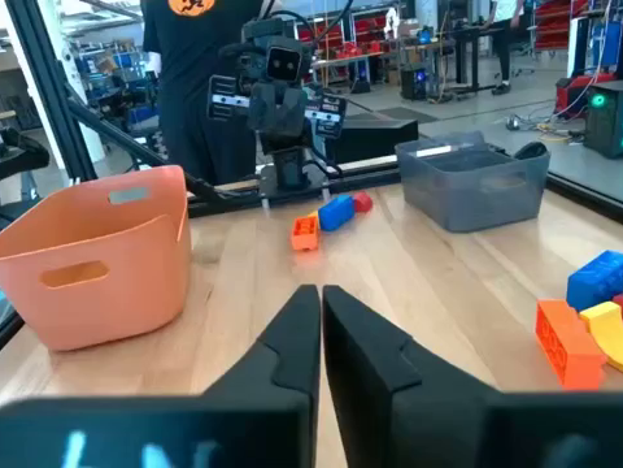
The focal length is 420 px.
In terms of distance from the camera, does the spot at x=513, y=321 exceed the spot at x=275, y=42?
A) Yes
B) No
B
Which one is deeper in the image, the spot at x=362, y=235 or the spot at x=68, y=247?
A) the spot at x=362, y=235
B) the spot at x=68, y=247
A
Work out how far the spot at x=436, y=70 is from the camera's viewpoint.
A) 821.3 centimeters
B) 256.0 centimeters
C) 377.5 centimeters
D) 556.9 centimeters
D
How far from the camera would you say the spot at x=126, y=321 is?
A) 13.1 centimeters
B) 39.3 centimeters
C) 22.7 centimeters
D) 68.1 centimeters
B
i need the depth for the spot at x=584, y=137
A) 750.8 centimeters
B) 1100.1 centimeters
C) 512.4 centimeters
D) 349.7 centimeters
D
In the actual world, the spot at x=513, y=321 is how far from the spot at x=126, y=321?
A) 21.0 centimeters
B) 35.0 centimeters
B
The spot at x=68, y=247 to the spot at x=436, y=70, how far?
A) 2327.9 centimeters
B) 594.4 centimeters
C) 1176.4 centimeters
B
